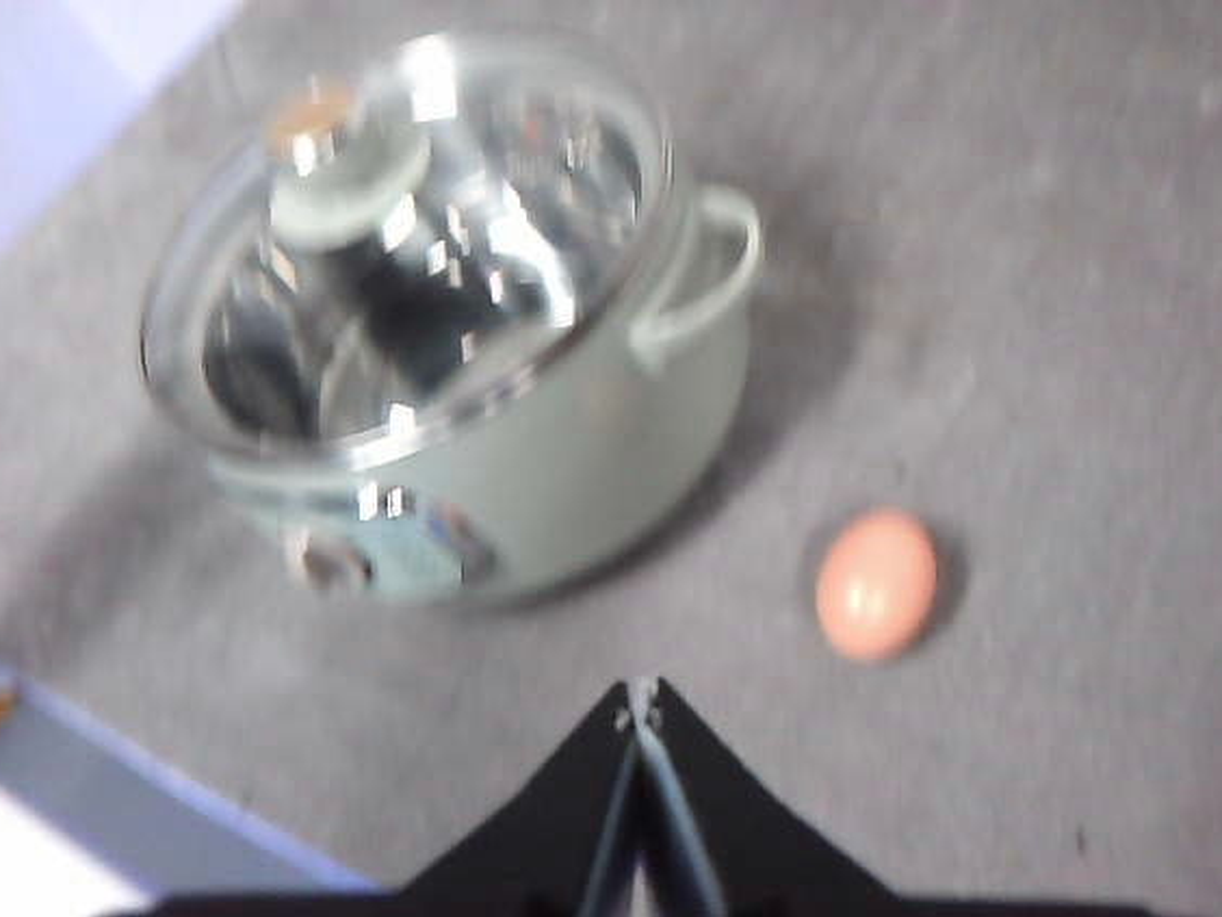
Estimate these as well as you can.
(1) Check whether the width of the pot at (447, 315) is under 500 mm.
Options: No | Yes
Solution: Yes
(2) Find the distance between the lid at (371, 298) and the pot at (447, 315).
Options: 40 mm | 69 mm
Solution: 40 mm
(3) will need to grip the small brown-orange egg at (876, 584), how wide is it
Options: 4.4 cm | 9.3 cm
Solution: 4.4 cm
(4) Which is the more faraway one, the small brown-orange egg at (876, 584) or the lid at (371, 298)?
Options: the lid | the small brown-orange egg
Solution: the lid
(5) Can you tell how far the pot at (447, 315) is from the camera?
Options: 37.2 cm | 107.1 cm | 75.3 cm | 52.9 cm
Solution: 52.9 cm
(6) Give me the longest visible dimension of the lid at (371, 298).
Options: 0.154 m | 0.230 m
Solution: 0.230 m
